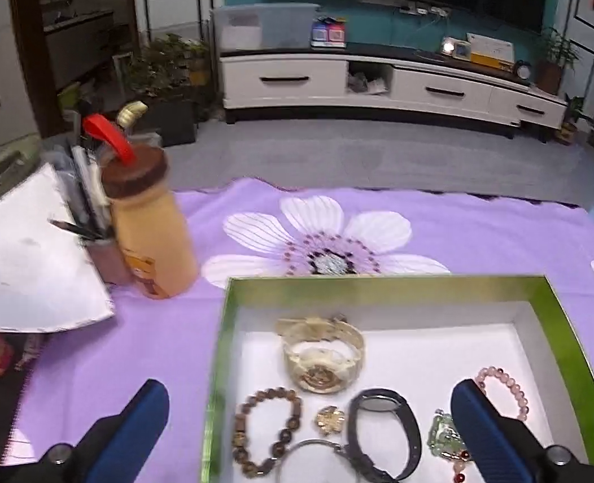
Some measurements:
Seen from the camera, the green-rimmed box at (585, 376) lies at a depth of 0.18 meters.
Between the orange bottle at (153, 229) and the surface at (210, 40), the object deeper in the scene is the surface at (210, 40).
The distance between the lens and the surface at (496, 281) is 0.26 meters.
